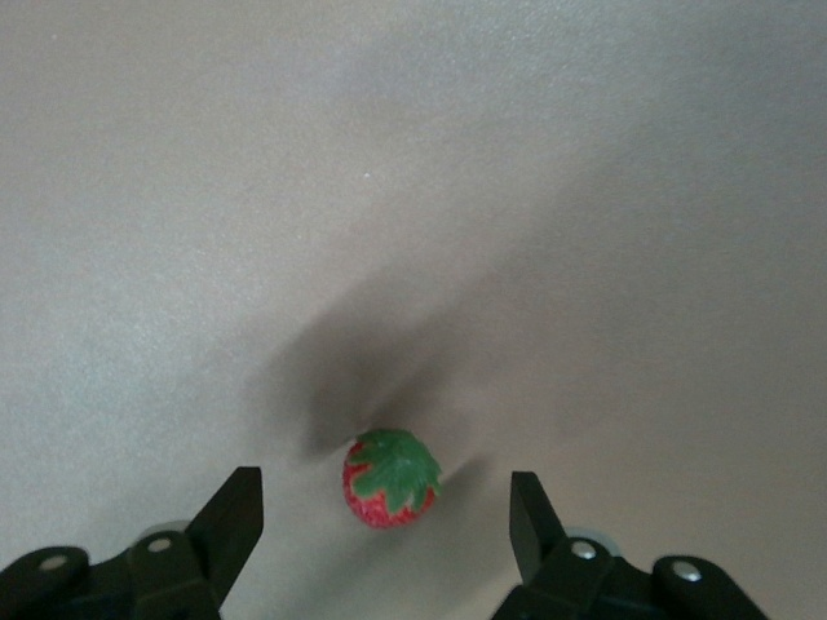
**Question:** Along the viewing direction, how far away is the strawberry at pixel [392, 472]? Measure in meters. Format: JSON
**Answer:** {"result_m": 0.149}

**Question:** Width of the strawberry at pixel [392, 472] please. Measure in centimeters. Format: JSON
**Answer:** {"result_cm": 2.9}

